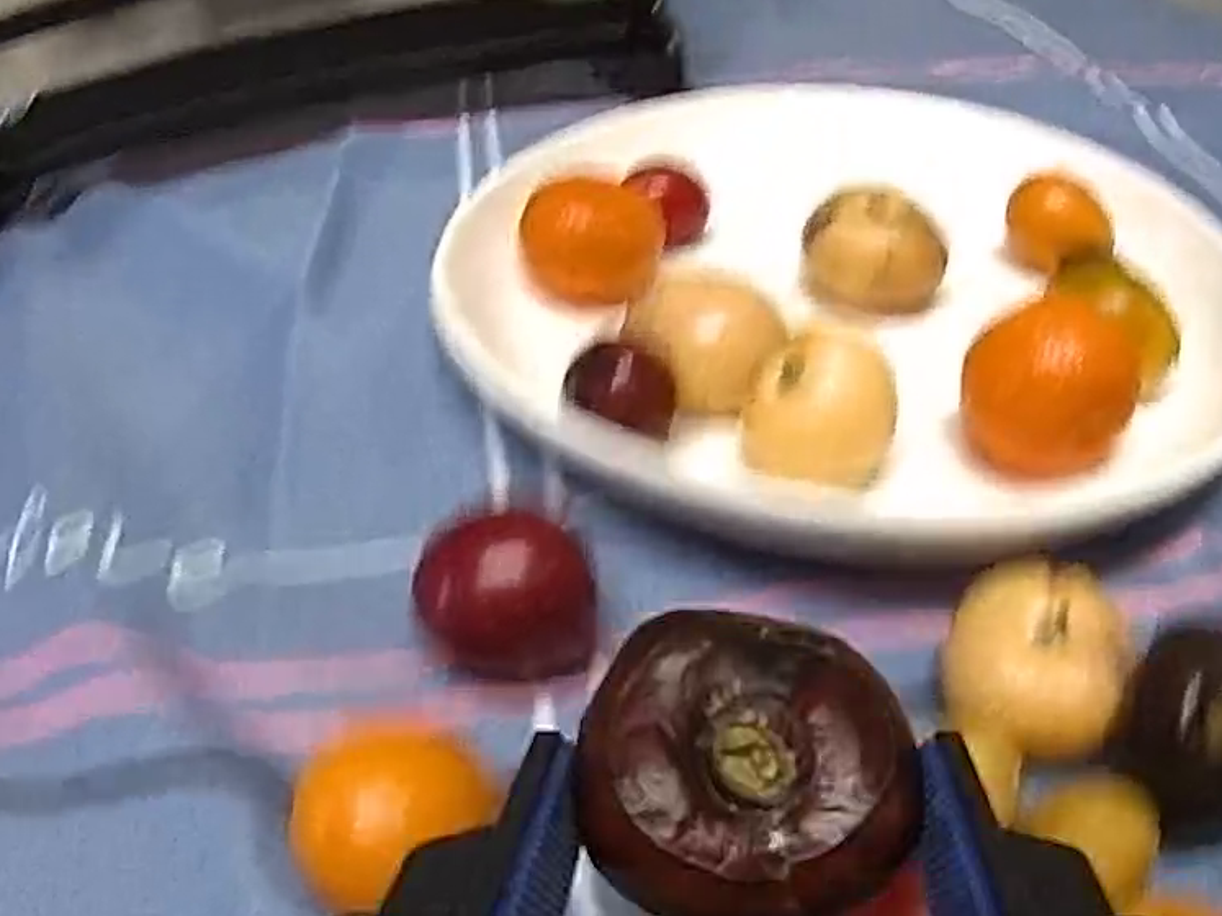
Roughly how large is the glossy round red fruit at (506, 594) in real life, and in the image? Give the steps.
Physical size ~ 3.7 cm
Edges: (413, 594), (596, 594)
Size in the image = 596 - 413 = 183 px
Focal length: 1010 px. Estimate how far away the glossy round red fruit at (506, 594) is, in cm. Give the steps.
Distance = focal length * physical size / size in the image = 1010 * 3.7 / 183 = 20.4 cm
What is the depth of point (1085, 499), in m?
0.206
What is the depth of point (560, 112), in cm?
44.9
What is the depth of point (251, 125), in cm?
43.6
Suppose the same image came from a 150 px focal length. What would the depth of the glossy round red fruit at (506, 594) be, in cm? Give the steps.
Distance = focal length * physical size / size in the image = 150 * 3.7 / 183 = 3.0 cm
